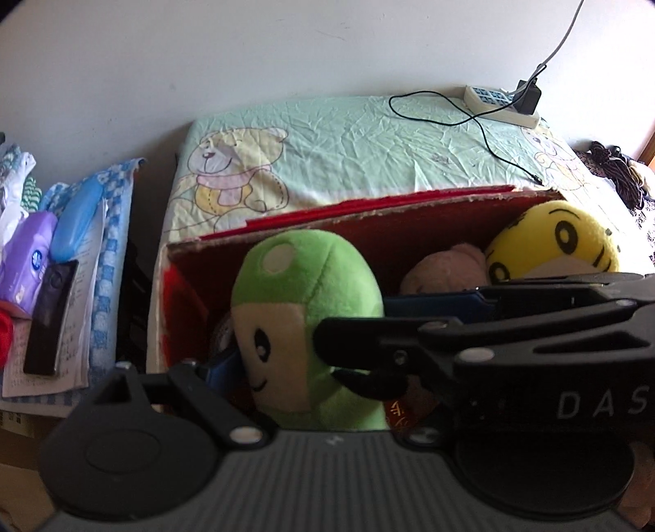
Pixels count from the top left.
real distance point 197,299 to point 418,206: 15.0cm.
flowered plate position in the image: No flowered plate in this image.
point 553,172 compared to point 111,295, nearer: Point 111,295.
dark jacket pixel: No dark jacket in view.
